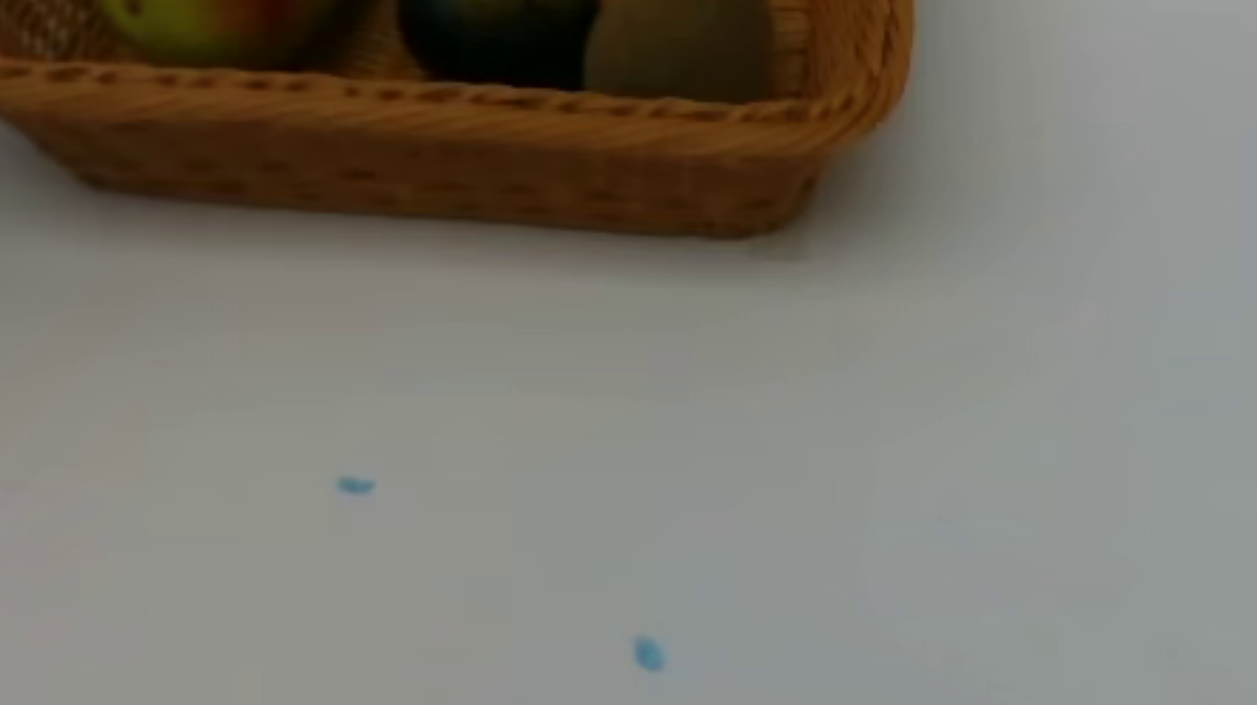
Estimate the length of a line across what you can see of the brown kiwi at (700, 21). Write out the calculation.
Physical span ~ 5.8 cm
Edge pixels: (598, 21), (772, 21)
Span in pixels = 772 - 598 = 174 px
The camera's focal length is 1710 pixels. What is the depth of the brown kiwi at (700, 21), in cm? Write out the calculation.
Depth = focal length * physical span / span in pixels = 1710 * 5.8 / 174 = 57.0 cm
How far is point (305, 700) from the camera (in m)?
0.457
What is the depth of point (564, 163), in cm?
54.3
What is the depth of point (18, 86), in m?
0.506
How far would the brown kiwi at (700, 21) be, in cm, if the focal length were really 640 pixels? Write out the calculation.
Depth = focal length * physical span / span in pixels = 640 * 5.8 / 174 = 21.3 cm
